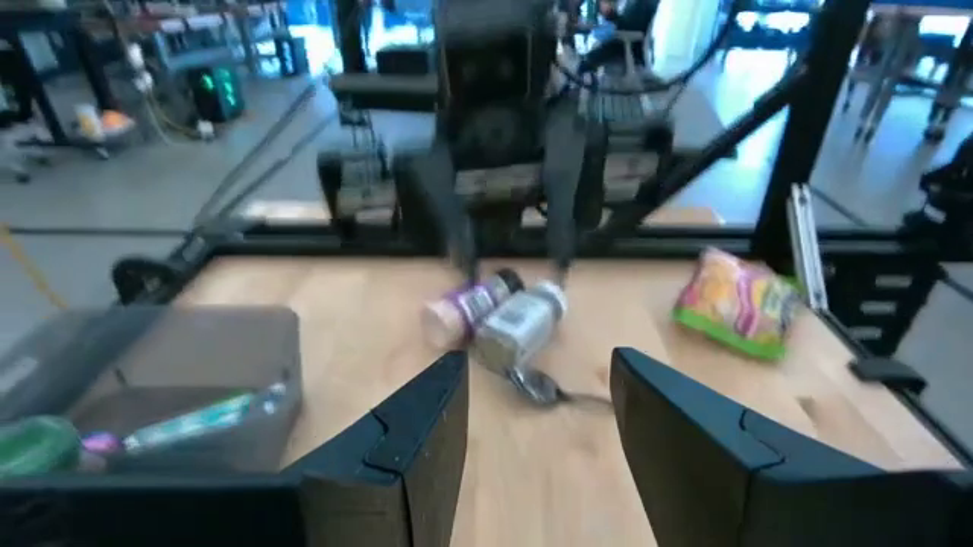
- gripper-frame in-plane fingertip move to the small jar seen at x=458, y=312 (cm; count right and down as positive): (-4.2, 13.4)
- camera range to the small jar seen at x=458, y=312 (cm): 46.7
